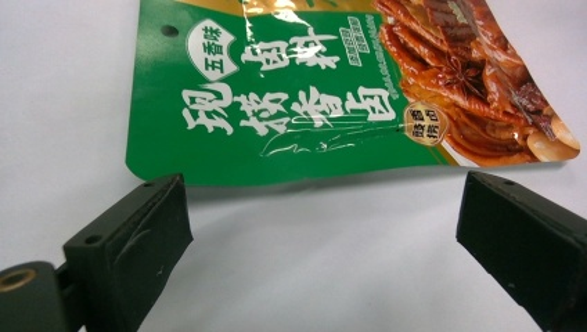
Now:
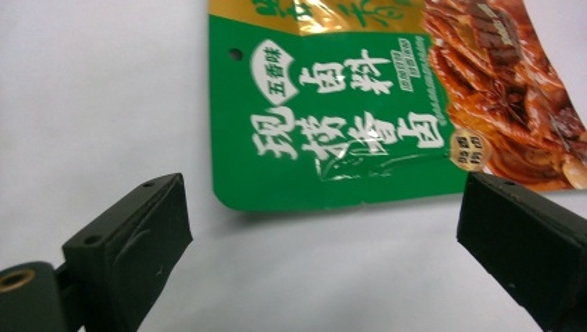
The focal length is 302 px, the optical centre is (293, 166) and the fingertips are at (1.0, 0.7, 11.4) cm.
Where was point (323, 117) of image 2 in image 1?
[265, 93]
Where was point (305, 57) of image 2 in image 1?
[248, 36]
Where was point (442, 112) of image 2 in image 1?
[394, 86]
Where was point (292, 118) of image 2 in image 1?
[230, 94]
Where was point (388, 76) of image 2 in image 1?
[335, 52]
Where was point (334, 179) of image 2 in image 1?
[274, 154]
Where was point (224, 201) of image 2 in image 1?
[135, 171]
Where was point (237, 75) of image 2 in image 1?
[170, 51]
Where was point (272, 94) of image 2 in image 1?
[208, 71]
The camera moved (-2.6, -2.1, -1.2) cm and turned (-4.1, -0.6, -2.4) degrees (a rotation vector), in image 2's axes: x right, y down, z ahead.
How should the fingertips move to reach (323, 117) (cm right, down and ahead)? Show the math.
Match in image 1: (265, 93)
Lens distortion: small
With the camera's turn undone = (265, 93) rotated by (4.1, 0.6, 2.4) degrees = (271, 69)
Disparity in x = 271 - 323 = -52 px
Pixels from centre = 271 - 293 = -22 px
Depth = (focal length * move right - pixels from centre * move ahead) / disparity = (302 * (-2.6) - (-22) * (-1.2)) / (-52) = (-785.2 - 26.4) / (-52) = -811.6 / (-52) = 15.6 cm
Right of the camera = (x - centre x) * depth / focal length = (323 - 293) * 15.6 / 302 = 1.5 cm
Down from the camera = (y - centre y) * depth / focal length = (117 - 166) * 15.6 / 302 = -2.5 cm
From the fingertips = (right, down, depth) - fingertips = (1.5, -2.5, 15.6) - (1.0, 0.7, 11.4) = (0.5, -3.2, 4.2) cm
Between the fingers? no
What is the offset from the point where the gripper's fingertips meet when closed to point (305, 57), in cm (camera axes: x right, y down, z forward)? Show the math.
Match in image 1: (248, 36)
Lens distortion: small
With the camera's turn undone = (248, 36) rotated by (4.1, 0.6, 2.4) degrees = (256, 8)
Disparity in x = 256 - 305 = -49 px
Pixels from centre = 256 - 293 = -37 px
Depth = (focal length * move right - pixels from centre * move ahead) / disparity = (302 * (-2.6) - (-37) * (-1.2)) / (-49) = (-785.2 - 44.4) / (-49) = -829.6 / (-49) = 16.9 cm
Right of the camera = (x - centre x) * depth / focal length = (305 - 293) * 16.9 / 302 = 0.7 cm
Down from the camera = (y - centre y) * depth / focal length = (57 - 166) * 16.9 / 302 = -6.1 cm
From the fingertips = (right, down, depth) - fingertips = (0.7, -6.1, 16.9) - (1.0, 0.7, 11.4) = (-0.3, -6.8, 5.5) cm
Between the fingers? no
